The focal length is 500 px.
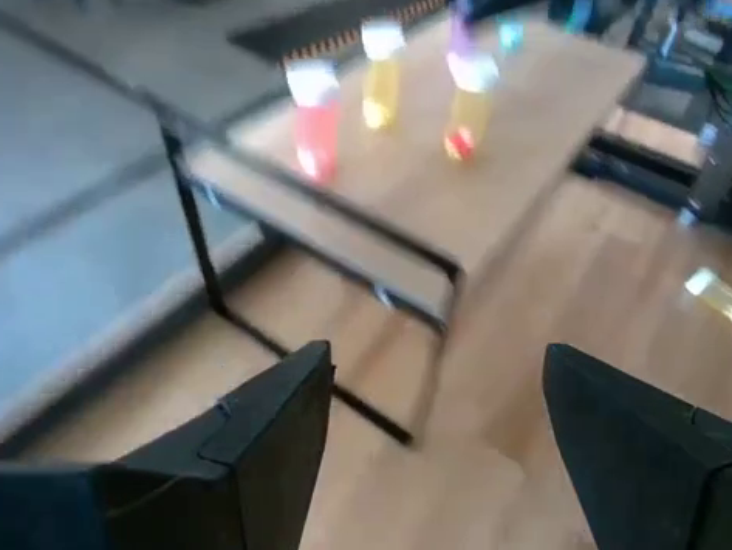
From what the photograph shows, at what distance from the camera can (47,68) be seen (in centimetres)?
242.6

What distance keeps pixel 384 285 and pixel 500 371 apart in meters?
0.182

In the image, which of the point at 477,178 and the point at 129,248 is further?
the point at 129,248

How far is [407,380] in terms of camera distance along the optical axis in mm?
391

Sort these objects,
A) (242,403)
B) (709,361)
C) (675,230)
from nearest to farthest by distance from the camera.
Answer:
(242,403)
(709,361)
(675,230)

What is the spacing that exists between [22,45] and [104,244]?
5.196ft

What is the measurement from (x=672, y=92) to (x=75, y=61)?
9.276 ft

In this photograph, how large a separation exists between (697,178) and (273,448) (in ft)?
2.075

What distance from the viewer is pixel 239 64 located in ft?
8.330

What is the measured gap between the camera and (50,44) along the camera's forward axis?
2.590 meters

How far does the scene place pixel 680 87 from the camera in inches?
83.31

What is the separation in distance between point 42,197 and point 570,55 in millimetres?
1901

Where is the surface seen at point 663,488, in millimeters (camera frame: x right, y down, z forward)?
(41, 29, 65)

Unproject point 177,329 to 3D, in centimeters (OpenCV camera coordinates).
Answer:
(-15.1, 4.4, 41.4)

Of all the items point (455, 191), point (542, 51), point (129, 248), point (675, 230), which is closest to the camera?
point (455, 191)

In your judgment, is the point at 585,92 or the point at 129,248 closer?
the point at 585,92

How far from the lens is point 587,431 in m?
0.085

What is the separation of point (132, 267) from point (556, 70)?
58.43 inches

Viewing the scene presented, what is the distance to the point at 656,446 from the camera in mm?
66

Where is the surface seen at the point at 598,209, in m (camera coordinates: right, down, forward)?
(0.258, -0.072, 0.539)

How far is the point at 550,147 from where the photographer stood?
35.5 cm

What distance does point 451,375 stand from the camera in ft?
1.290

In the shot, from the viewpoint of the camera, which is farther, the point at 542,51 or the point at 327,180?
the point at 542,51
